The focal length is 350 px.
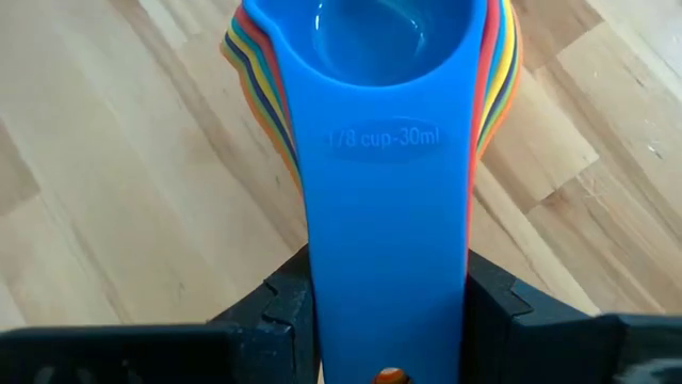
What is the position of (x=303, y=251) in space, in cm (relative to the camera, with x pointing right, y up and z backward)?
(-1.2, -1.6, -9.5)

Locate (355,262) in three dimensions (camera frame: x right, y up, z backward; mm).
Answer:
(2, -15, -76)

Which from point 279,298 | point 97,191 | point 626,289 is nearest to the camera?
point 279,298

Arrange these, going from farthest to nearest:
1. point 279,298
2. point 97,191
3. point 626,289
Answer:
point 97,191 → point 626,289 → point 279,298

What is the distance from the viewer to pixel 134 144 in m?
0.173

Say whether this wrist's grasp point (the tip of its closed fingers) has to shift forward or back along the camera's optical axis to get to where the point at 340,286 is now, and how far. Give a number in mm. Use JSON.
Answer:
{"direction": "back", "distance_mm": 32}

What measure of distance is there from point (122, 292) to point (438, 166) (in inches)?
6.55

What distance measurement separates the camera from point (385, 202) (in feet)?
0.244

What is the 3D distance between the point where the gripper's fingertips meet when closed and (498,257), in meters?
0.074

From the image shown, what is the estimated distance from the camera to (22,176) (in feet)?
0.576

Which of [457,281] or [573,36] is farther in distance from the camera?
[573,36]

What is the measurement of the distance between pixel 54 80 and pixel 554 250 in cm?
26.2

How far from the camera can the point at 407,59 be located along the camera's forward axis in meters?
0.079

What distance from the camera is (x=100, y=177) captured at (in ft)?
0.566

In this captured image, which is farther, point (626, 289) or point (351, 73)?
point (626, 289)

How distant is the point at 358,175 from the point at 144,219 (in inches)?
5.52

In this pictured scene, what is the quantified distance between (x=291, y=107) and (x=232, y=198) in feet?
0.343

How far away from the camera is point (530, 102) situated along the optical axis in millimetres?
161

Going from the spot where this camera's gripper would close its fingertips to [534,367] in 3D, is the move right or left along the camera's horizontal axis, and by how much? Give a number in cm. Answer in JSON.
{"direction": "right", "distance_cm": 1.8}

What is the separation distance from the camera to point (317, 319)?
0.079 meters

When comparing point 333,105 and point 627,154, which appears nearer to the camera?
point 333,105

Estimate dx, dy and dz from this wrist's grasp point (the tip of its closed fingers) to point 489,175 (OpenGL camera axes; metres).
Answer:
(0.054, 0.027, -0.050)

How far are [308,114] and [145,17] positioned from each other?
164mm

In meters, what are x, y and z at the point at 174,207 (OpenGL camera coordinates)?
(-0.085, -0.007, -0.168)

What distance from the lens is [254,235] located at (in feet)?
0.538

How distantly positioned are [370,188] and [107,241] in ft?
0.516

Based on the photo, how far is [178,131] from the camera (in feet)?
0.565
